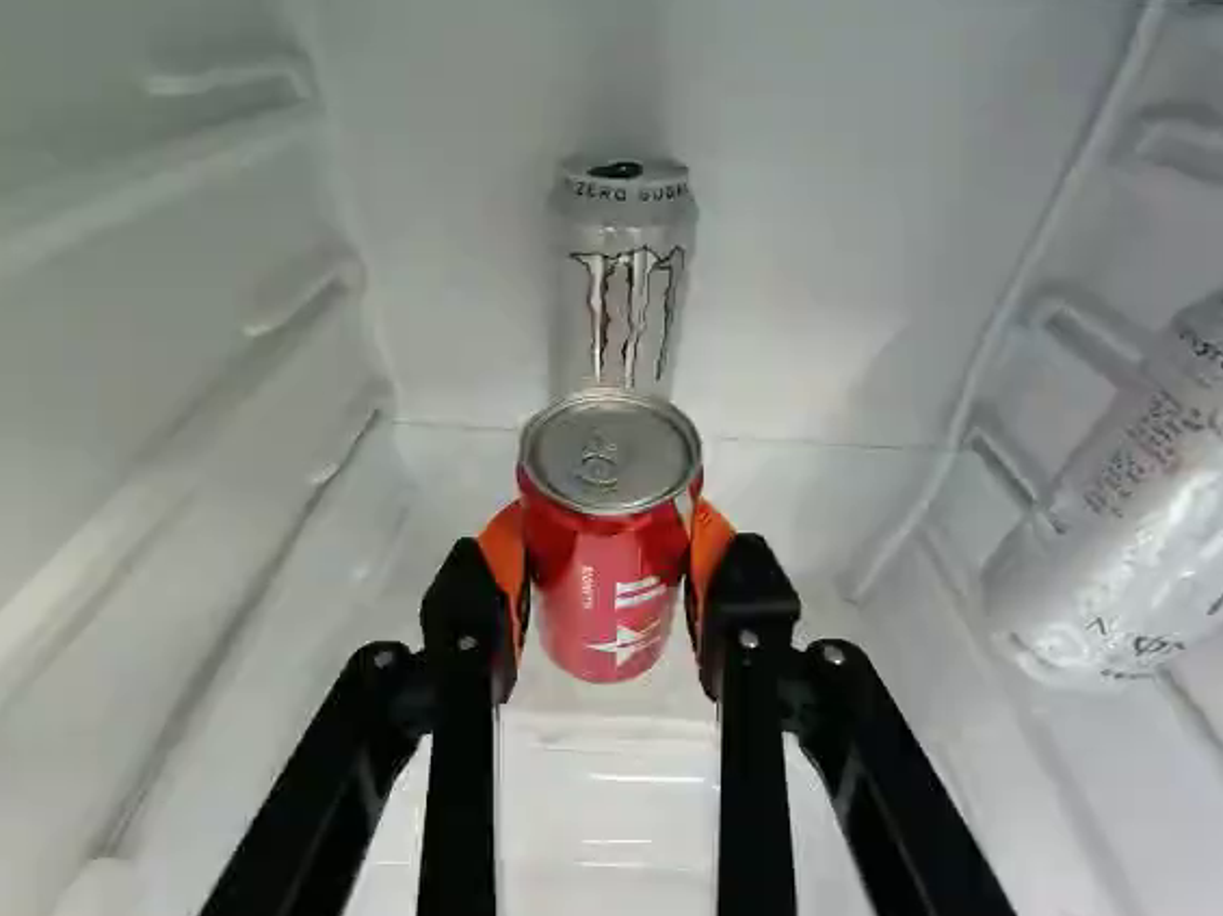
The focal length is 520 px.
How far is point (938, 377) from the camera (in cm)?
31.1
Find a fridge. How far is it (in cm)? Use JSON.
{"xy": [228, 144], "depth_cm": 18.9}
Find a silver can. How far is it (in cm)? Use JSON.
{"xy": [622, 213], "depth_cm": 20.1}
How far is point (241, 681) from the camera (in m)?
0.216
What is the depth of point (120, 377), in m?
0.155
